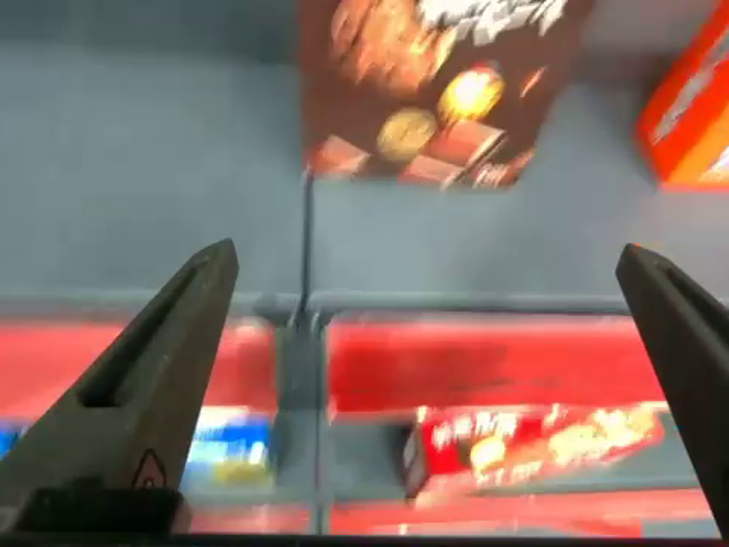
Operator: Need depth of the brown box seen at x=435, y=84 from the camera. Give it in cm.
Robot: 17.3 cm
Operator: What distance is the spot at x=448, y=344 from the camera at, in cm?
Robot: 18.2 cm
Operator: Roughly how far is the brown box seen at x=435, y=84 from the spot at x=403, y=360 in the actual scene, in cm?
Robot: 10.0 cm
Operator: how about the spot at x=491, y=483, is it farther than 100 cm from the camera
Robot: Nope
